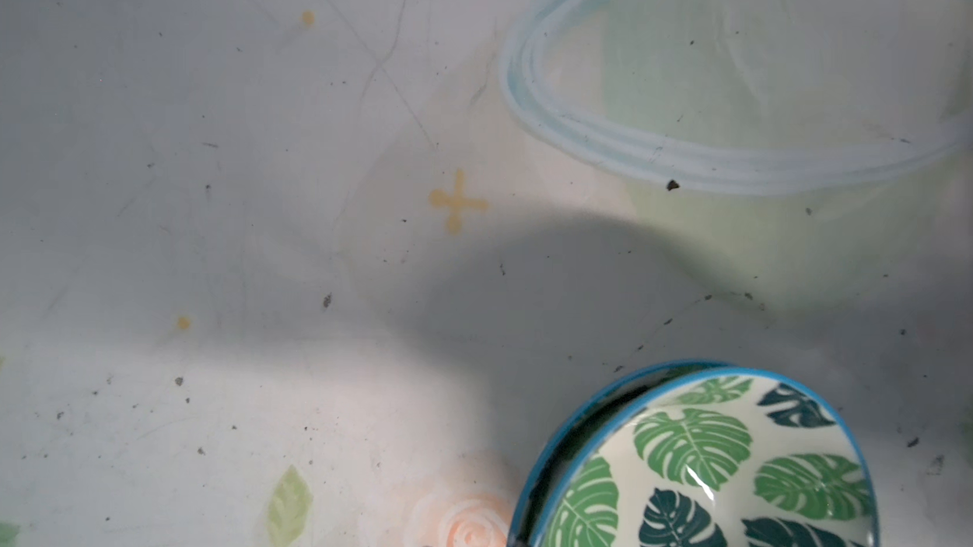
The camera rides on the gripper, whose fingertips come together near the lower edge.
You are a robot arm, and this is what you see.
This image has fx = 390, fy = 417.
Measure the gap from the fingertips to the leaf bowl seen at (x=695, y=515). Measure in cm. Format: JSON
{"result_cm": 11.4}

